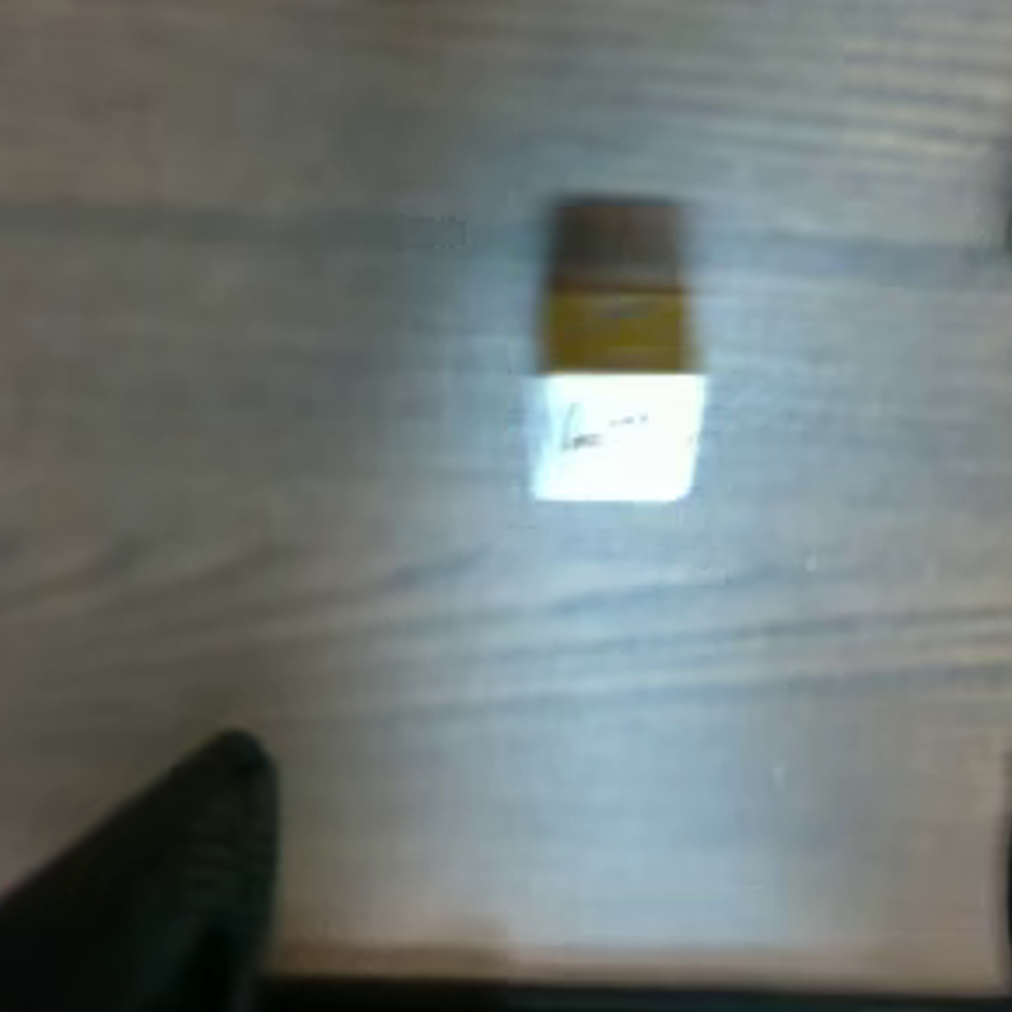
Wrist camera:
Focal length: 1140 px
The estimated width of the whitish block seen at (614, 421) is 30 millimetres.
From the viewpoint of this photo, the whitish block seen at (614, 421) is 211 millimetres away.
